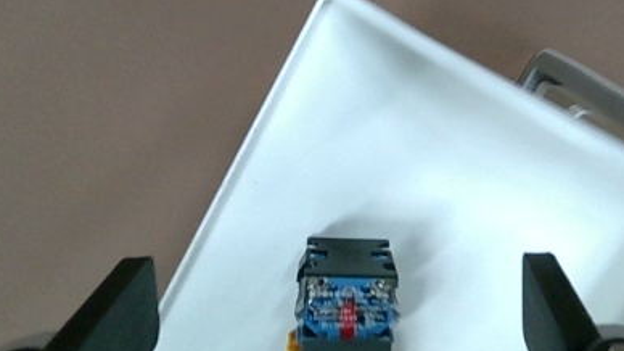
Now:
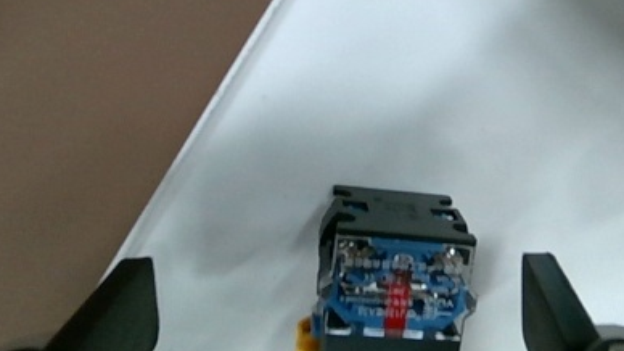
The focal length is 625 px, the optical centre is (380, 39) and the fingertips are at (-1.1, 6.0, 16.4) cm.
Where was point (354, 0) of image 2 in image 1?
[311, 115]
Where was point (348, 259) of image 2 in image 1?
[313, 292]
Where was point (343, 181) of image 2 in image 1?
[314, 234]
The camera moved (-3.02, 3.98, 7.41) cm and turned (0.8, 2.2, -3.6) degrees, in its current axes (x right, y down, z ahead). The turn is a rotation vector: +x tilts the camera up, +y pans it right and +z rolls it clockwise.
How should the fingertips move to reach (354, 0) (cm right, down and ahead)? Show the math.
Match in image 1: (311, 115)
Lens distortion: small
Corrected for the turn = (311, 115) rotated by (-0.8, -2.2, 3.6) degrees = (282, 119)
Parallax in y = 119 − 0 = 119 px
Pixels from centre = 119 − 39 = 80 px
Depth = (focal length × move down − pixels from centre × move ahead) ÷ parallax = (625 × 3.98 − 80 × 7.41) ÷ 119 = (2487.5 − 592.8) ÷ 119 = 1894.7 ÷ 119 = 15.9 cm
Right of the camera = (x − centre x) × depth ÷ focal length = (354 − 380) × 15.9 ÷ 625 = -0.7 cm
Down from the camera = (y − centre y) × depth ÷ focal length = (0 − 39) × 15.9 ÷ 625 = -1.0 cm
From the fingertips = (right, down, depth) − fingertips = (-0.7, -1.0, 15.9) − (-1.1, 6.0, 16.4) = (0.4, -7.0, -0.5) cm
Between the fingers? no
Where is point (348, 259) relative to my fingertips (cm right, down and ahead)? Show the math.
Match in image 1: (313, 292)
Lens distortion: small
Corrected for the turn = (313, 292) rotated by (-0.8, -2.2, 3.6) degrees = (272, 298)
Parallax in x = 272 − 348 = -76 px
Pixels from centre = 272 − 380 = -108 px
Depth = (focal length × move right − pixels from centre × move ahead) ÷ parallax = (625 × (-3.02) − (-108) × 7.41) ÷ (-76) = (-1887.5 − (-800.28)) ÷ (-76) = -1087.22 ÷ (-76) = 14.3 cm
Right of the camera = (x − centre x) × depth ÷ focal length = (348 − 380) × 14.3 ÷ 625 = -0.7 cm
Down from the camera = (y − centre y) × depth ÷ focal length = (259 − 39) × 14.3 ÷ 625 = 5.0 cm
From the fingertips = (right, down, depth) − fingertips = (-0.7, 5.0, 14.3) − (-1.1, 6.0, 16.4) = (0.4, -1.0, -2.1) cm
Between the fingers? maybe
